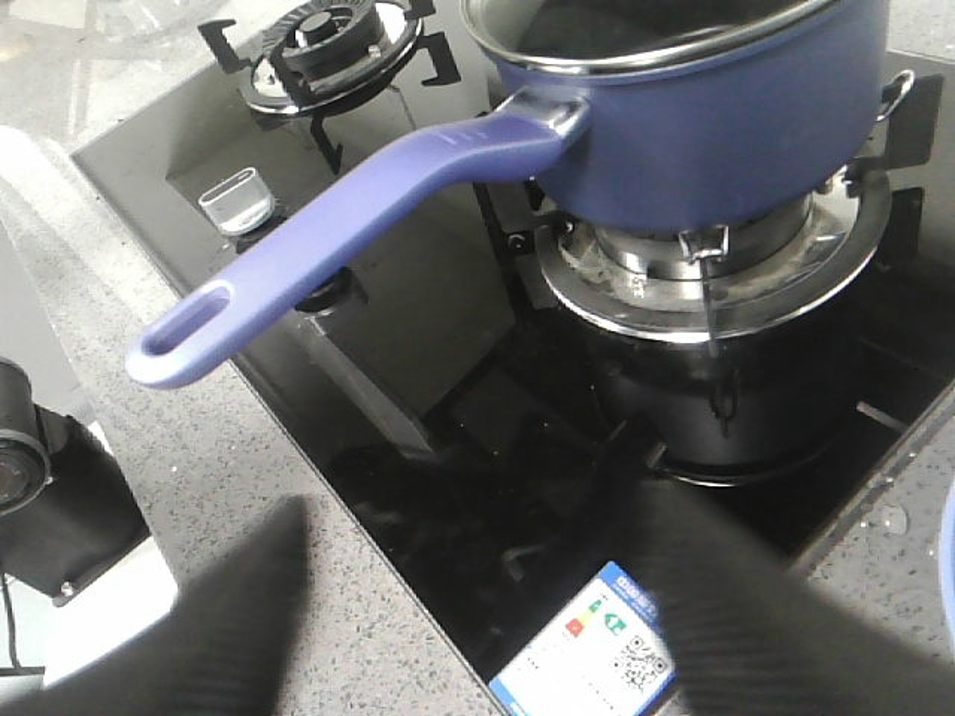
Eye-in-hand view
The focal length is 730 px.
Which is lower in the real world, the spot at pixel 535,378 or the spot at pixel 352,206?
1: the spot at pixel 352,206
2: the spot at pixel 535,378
2
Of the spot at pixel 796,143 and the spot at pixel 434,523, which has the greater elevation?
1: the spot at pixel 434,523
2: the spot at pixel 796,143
2
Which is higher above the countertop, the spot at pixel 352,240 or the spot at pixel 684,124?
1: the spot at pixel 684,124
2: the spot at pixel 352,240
2
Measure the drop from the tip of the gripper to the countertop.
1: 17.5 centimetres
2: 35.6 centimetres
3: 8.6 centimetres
1
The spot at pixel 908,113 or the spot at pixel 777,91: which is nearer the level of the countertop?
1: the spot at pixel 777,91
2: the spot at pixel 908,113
2
